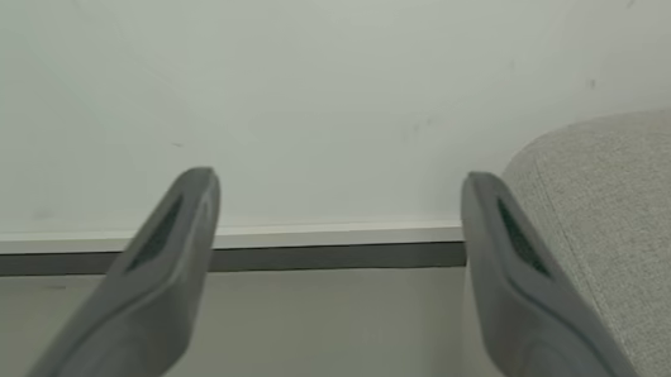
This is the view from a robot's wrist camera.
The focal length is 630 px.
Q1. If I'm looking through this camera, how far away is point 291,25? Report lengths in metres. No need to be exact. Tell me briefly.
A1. The camera sees point 291,25 at a depth of 0.67 m.

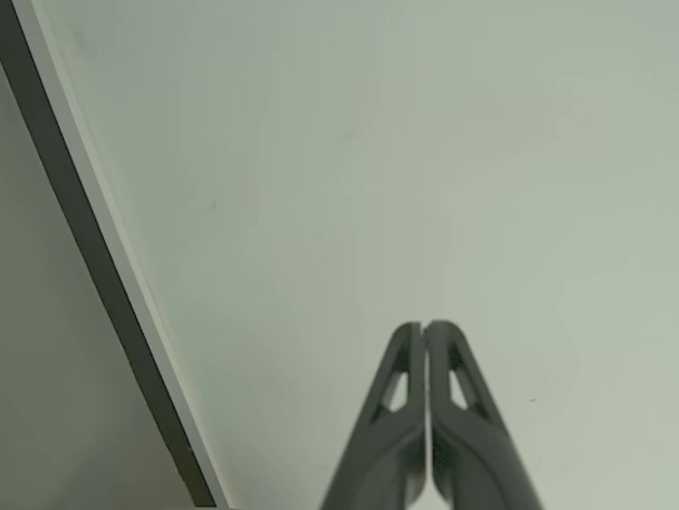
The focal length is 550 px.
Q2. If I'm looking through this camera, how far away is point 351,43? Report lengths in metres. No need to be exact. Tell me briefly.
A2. The camera sees point 351,43 at a depth of 0.59 m.

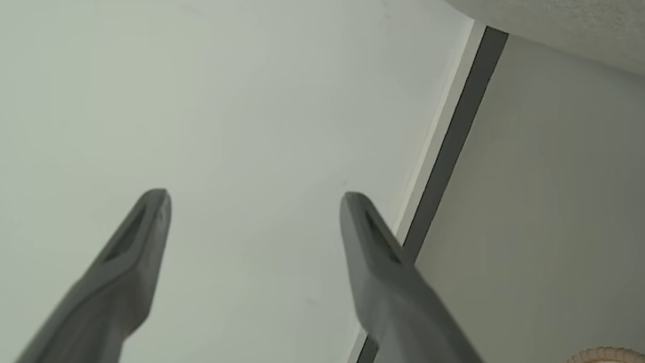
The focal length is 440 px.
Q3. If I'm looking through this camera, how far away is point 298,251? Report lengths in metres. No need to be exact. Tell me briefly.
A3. The camera sees point 298,251 at a depth of 0.83 m.

